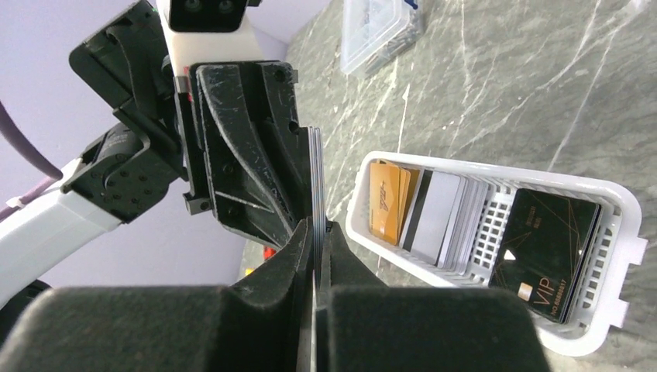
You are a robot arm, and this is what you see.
[INFO] sideways move to the dark card located at (551, 229): 161 millimeters right
[INFO] remaining stroke from fingertips to the dark card located at (551, 229): 49 millimeters
